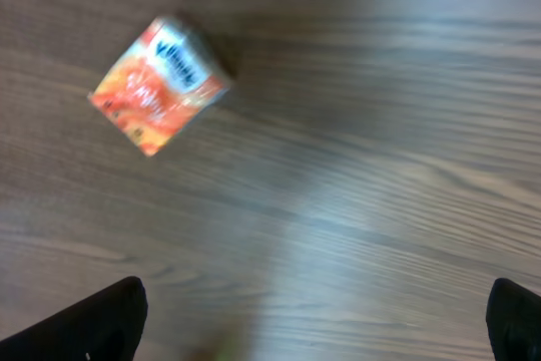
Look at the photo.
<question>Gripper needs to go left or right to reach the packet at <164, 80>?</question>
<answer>left</answer>
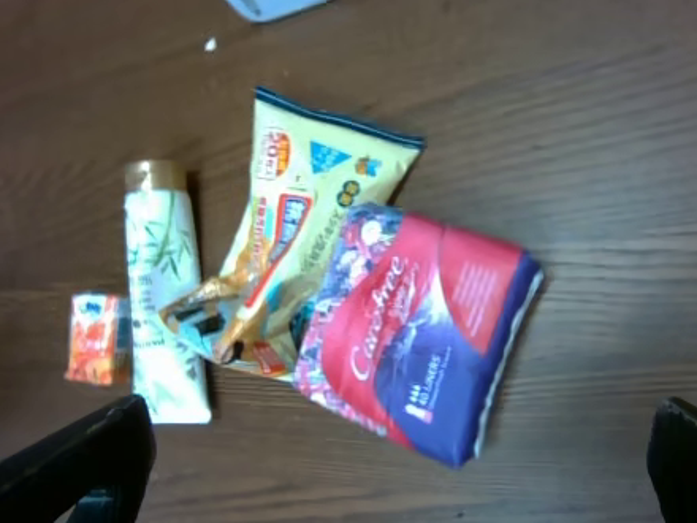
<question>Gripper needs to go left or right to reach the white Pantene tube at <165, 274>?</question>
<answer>left</answer>
